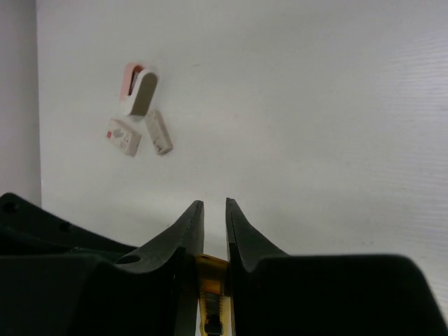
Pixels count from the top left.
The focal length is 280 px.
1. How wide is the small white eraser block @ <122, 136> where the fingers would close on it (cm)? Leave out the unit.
3.2
